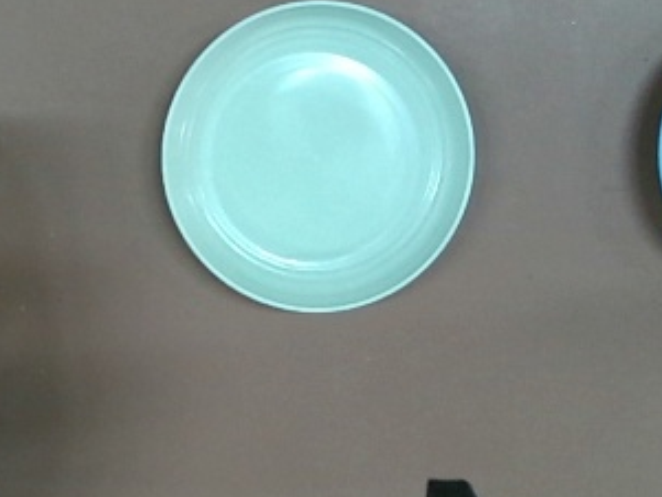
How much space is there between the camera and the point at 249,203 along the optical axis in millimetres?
557

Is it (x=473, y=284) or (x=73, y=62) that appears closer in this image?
(x=73, y=62)

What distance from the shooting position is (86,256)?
55.9 cm

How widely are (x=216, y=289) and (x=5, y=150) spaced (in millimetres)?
168

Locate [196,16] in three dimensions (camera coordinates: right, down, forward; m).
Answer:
(-0.088, -0.151, 0.540)

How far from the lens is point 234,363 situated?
58.3cm

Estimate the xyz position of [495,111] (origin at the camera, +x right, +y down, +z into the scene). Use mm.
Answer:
(107, -92, 574)

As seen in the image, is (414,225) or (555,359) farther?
(555,359)

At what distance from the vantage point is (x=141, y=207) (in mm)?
558

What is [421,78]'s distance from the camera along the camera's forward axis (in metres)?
0.55

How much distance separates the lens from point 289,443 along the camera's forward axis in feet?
1.96

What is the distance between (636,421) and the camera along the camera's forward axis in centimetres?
62.2

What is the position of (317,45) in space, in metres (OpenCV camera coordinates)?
(-0.009, -0.131, 0.541)

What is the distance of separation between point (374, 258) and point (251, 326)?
0.10 m

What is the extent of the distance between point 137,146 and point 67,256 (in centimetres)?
8.8

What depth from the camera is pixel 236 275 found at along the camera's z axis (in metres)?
0.55

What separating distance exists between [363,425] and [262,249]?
0.14 m

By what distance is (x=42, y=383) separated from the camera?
57.0 centimetres

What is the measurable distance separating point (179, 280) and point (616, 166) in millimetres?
302

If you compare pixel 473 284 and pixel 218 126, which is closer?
pixel 218 126

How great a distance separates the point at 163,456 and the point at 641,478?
0.33 metres
